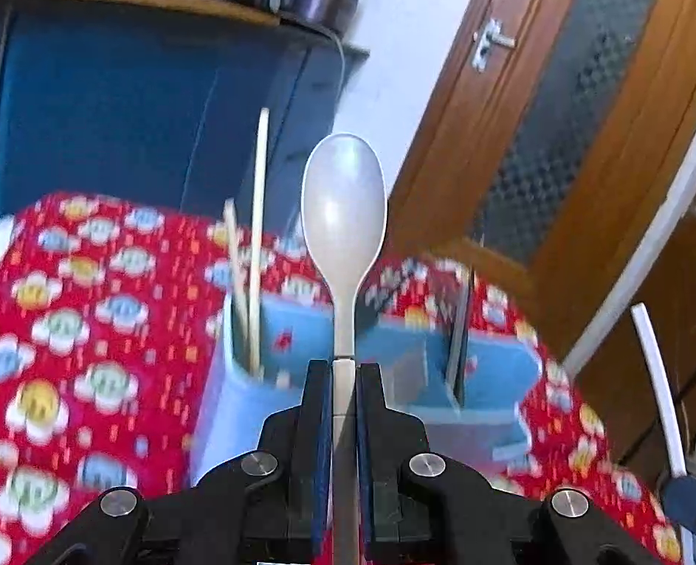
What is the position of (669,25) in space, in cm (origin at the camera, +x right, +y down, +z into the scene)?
(104.7, -81.4, 102.6)

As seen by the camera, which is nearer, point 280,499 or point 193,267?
point 280,499

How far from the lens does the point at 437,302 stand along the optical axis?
20.19 inches

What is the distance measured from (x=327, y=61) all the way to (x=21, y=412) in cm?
124.7

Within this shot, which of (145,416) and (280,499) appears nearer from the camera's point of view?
(280,499)

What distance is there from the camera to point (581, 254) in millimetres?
1435

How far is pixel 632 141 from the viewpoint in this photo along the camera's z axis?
4.046 feet

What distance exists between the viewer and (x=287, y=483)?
0.261 ft

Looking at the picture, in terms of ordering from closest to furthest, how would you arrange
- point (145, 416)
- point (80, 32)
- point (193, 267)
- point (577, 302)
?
point (145, 416)
point (193, 267)
point (80, 32)
point (577, 302)

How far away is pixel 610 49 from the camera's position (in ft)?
3.744

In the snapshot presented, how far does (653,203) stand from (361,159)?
1.540 metres

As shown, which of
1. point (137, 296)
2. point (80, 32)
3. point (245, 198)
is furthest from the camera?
point (245, 198)

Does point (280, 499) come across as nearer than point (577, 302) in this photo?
Yes

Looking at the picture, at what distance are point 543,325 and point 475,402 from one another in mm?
1424

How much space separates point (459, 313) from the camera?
240 mm

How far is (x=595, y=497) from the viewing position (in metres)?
0.314

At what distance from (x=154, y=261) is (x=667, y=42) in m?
1.574

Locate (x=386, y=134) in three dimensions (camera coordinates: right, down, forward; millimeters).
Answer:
(133, -511, 1519)

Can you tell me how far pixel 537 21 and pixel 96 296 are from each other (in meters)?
1.434

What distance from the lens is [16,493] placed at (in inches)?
6.74

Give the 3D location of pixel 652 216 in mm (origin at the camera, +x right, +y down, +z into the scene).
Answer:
(1042, -211, 1295)

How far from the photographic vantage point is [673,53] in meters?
1.060

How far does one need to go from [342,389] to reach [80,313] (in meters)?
0.265
